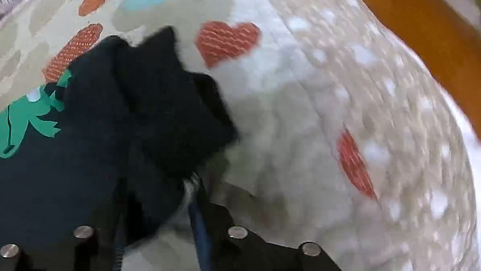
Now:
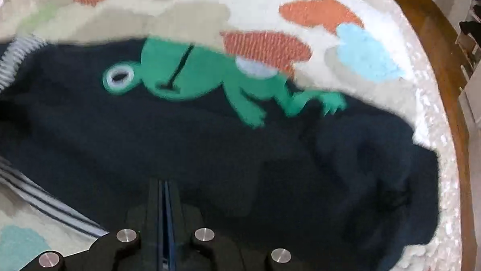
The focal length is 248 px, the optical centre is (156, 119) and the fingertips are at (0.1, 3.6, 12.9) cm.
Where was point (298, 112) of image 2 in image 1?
[64, 107]
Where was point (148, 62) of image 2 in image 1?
out of view
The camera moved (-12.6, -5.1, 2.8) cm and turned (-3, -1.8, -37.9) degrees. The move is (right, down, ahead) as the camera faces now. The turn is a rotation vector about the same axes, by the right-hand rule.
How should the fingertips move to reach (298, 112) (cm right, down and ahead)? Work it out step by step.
In image 1: (64, 107)
Lens distortion: too large to triangulate
Depth ≈ 13.9 cm
Right of the camera ≈ 9.0 cm
Down from the camera ≈ -0.5 cm
From the fingertips = (right, down, depth) − fingertips = (9.0, -0.5, 13.9) − (0.1, 3.6, 12.9) = (8.9, -4.1, 1.0) cm
Would the fingertips close on that exact spot? no
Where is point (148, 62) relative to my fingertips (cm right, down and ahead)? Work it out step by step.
In image 1: out of view, so can't triangulate
Depth ≈ 20.2 cm
Right of the camera ≈ -0.7 cm
Down from the camera ≈ -4.8 cm
From the fingertips = (right, down, depth) − fingertips = (-0.7, -4.8, 20.2) − (0.1, 3.6, 12.9) = (-0.8, -8.4, 7.3) cm
Would the fingertips close on that exact spot? no
